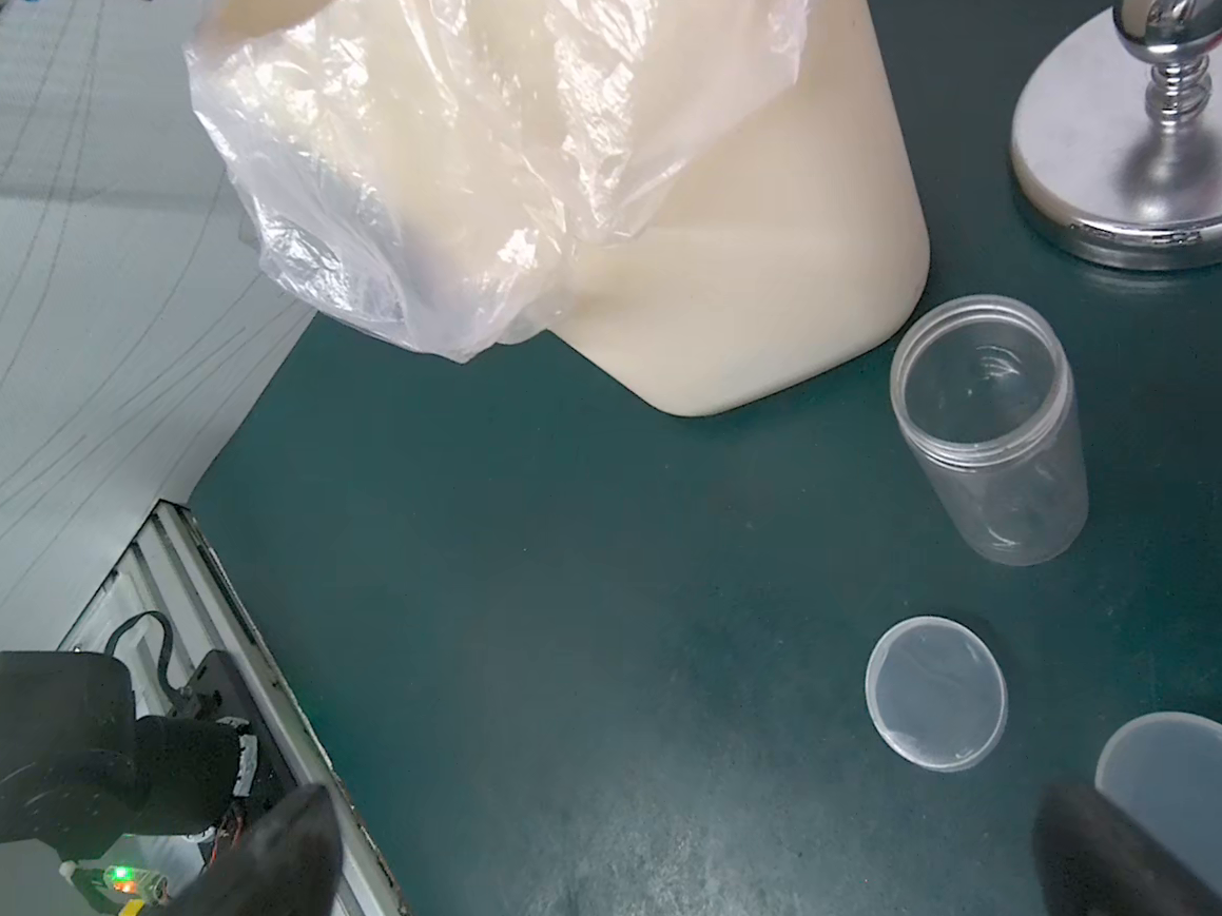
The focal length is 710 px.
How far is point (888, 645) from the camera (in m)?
0.310
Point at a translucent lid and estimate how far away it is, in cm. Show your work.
Position in the image: (934, 678)
Opposite edges: (887, 742), (984, 645)
Span in pixels = sqrt((984 - 887)^2 + (742 - 645)^2) = 137 px
Physical span ≈ 5.5 cm
Distance from the camera = focal length * physical span / span in pixels = 710 * 5.5 / 137 = 28.5 cm
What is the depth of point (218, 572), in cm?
58.9
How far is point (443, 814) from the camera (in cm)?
39.0
